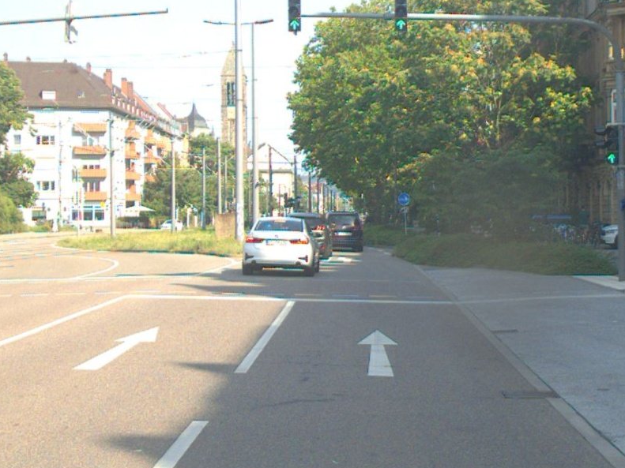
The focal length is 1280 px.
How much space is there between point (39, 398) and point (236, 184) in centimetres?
3830

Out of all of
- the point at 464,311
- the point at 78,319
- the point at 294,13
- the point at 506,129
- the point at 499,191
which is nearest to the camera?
the point at 78,319

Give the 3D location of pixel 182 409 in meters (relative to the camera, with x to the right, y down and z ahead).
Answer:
(-1.03, 1.34, 10.25)

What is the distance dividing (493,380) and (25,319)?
27.9 ft

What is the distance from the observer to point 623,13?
65166 mm

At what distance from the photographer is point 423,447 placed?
28.6ft

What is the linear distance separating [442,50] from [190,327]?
53102 millimetres

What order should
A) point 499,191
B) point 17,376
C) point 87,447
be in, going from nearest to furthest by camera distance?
point 87,447
point 17,376
point 499,191

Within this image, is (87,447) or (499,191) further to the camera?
(499,191)

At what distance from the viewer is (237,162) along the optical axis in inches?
1919

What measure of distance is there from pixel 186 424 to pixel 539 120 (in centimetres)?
5878

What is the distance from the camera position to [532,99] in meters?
66.0

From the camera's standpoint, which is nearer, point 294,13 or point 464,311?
point 464,311

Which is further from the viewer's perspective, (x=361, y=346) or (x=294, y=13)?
(x=294, y=13)

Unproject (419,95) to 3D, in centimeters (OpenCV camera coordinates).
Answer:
(620, -764, 7321)

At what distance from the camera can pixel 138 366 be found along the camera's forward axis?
12941 mm

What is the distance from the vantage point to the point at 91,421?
9636 mm

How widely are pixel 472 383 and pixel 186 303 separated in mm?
9926

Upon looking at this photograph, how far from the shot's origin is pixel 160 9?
2709 cm

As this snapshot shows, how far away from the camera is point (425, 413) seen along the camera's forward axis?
393 inches

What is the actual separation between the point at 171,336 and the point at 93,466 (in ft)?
26.6

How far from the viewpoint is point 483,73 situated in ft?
215

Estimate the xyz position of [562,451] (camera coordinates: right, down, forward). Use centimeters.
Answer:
(169, 140, 858)
